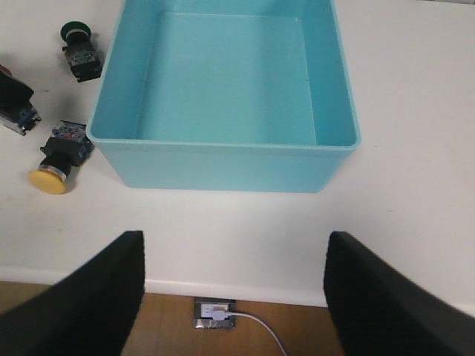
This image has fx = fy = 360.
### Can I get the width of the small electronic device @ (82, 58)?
3.6cm

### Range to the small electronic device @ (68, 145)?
39.6cm

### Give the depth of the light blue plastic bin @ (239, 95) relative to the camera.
47.4cm

